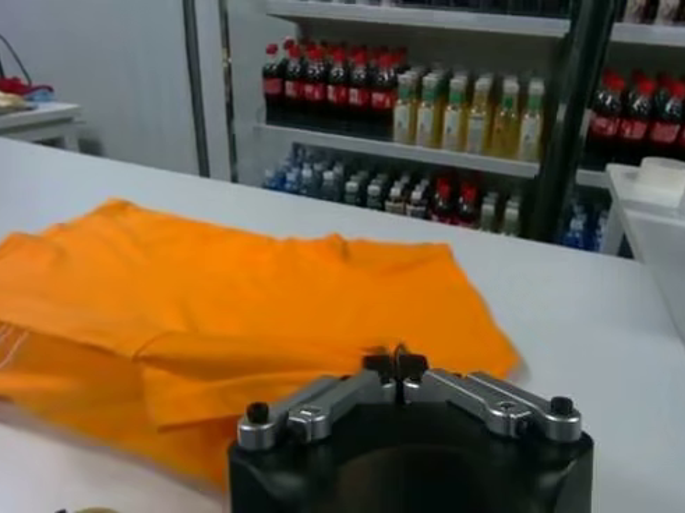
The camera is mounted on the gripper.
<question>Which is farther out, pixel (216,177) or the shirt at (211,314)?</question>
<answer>Pixel (216,177).</answer>
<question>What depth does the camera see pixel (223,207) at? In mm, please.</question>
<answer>679 mm.</answer>
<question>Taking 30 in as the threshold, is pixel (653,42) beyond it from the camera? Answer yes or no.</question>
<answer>Yes.</answer>
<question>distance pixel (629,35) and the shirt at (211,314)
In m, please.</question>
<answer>1.120 m.</answer>
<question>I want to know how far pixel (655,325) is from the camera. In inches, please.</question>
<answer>17.3 in.</answer>
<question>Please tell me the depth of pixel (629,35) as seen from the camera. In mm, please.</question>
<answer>1008 mm.</answer>
